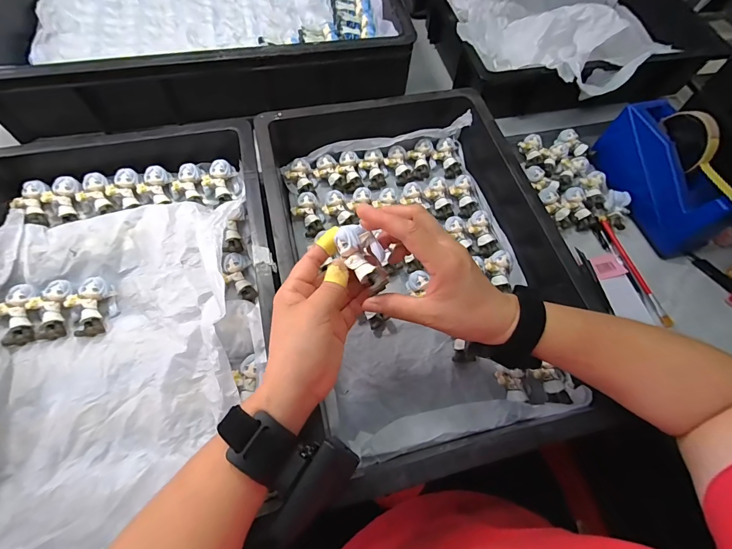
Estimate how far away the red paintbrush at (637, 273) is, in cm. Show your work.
Opposite edges: (599, 217), (668, 327)
True size across the line of sight: about 17.0 cm
Size in pixels = sqrt((668 - 599)^2 + (327 - 217)^2) = 130 px
Focal length: about 360 px
Distance from the camera = focal length * true size / size in pixels = 360 * 17.0 / 130 = 47.1 cm
